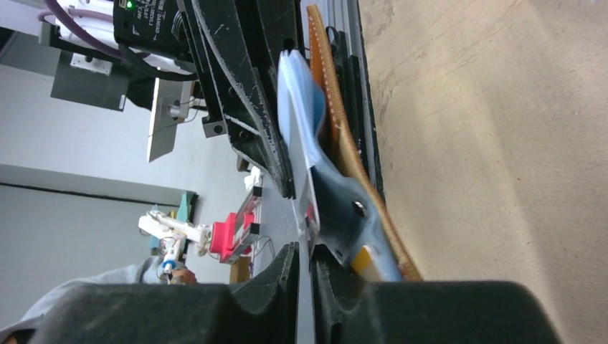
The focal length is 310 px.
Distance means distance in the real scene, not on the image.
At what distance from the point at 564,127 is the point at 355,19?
38.9 centimetres

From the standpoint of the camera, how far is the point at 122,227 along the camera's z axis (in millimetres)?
2652

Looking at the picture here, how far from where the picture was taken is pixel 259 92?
0.163 meters

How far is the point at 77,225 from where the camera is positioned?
8.361ft

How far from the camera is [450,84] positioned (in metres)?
0.268

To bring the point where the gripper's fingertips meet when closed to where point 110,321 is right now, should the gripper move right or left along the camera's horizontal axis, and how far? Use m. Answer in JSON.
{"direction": "left", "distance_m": 0.018}

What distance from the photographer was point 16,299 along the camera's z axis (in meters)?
2.278

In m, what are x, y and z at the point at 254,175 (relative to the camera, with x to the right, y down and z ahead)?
(-0.159, -0.001, 0.904)

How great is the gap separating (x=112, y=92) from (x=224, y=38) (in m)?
1.245

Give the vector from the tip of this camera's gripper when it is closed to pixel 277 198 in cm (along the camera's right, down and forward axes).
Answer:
(-7.1, 2.5, 56.5)

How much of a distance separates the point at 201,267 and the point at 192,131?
1.284 m

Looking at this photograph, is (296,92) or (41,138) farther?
(41,138)

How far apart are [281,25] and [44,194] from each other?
3.213 meters

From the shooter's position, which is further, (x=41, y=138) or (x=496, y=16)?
(x=41, y=138)

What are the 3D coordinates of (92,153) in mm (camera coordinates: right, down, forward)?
(-1833, -191, 2604)

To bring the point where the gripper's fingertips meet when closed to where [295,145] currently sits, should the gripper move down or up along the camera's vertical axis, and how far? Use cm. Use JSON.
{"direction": "up", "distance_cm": 3.8}

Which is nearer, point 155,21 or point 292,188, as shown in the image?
point 292,188

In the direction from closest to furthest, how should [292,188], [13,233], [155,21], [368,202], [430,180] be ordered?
[368,202] → [292,188] → [155,21] → [430,180] → [13,233]

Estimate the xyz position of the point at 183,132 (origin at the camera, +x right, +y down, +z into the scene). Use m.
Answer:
(-1.200, -0.412, 2.942)

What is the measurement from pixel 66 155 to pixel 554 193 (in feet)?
10.487

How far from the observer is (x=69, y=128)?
8.538 ft

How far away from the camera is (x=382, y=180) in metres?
0.346

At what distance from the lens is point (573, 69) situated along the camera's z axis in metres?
0.176

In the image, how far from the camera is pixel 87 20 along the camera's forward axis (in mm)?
354

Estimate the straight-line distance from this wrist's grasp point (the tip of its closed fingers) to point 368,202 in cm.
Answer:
6.6

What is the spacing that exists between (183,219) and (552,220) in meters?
2.723

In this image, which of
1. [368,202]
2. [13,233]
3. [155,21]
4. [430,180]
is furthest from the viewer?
[13,233]
